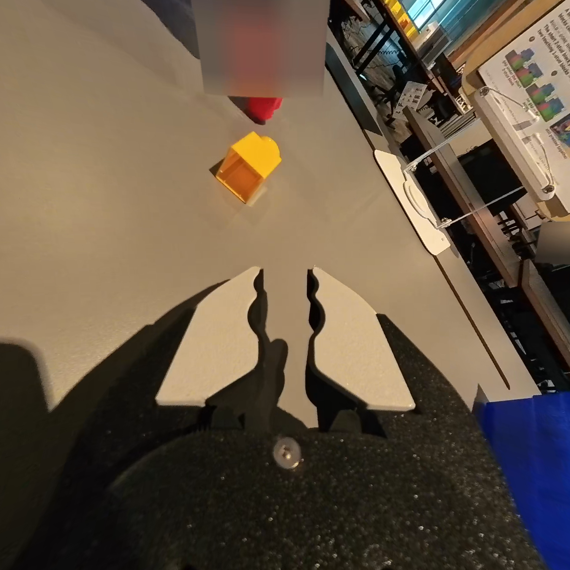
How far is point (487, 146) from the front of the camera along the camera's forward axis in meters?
2.067

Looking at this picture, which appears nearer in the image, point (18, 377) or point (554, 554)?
point (18, 377)

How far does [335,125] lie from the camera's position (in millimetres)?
388

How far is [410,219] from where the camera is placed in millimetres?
423

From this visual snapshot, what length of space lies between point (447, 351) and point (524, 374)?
332 millimetres

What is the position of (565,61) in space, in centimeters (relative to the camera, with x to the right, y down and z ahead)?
(41.6, -33.0, 35.4)

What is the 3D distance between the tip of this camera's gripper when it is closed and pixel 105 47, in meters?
0.212

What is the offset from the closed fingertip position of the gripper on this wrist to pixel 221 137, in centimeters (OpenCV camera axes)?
(-5.6, -12.2, 7.2)

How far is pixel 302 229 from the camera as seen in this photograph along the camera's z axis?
233 mm

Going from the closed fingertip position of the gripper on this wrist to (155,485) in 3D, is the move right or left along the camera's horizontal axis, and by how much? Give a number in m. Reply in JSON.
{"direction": "left", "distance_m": 0.023}

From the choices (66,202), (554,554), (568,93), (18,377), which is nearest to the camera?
(18,377)

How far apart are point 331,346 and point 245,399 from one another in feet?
0.103

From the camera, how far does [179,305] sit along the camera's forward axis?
0.139 metres

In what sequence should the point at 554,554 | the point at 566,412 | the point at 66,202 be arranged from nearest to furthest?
the point at 66,202 → the point at 554,554 → the point at 566,412

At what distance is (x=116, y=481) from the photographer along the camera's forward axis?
44mm

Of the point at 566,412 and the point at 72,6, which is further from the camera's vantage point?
the point at 566,412

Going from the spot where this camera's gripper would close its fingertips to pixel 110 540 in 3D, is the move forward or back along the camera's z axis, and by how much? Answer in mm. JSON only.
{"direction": "back", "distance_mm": 105}

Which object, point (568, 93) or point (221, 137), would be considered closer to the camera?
point (221, 137)

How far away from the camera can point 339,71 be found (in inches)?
20.53

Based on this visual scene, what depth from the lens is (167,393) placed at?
63mm

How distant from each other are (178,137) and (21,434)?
19.5 centimetres

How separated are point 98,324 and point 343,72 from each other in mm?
685

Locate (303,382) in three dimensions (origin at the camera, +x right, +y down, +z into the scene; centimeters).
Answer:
(1.3, 6.9, 16.9)

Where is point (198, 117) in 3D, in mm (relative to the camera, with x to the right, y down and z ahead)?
(-75, -145, 206)

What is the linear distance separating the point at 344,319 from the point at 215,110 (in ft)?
0.781

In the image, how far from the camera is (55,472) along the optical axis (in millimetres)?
89

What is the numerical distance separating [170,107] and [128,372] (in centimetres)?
21.2
